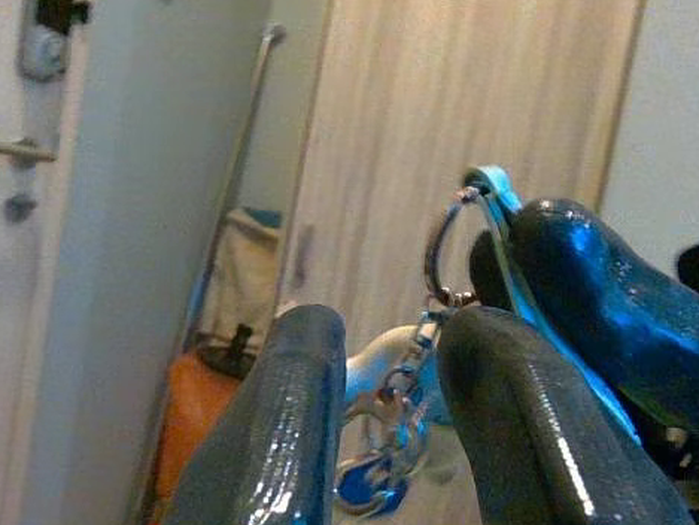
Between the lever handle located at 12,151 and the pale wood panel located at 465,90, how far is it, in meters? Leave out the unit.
0.748

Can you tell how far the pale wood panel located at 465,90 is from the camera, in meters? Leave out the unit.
0.981

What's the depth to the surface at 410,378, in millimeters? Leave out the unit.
128

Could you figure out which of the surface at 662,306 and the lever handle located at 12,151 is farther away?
lever handle located at 12,151

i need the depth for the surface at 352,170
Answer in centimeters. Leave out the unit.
106.3

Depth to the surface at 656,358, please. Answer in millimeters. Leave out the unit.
118

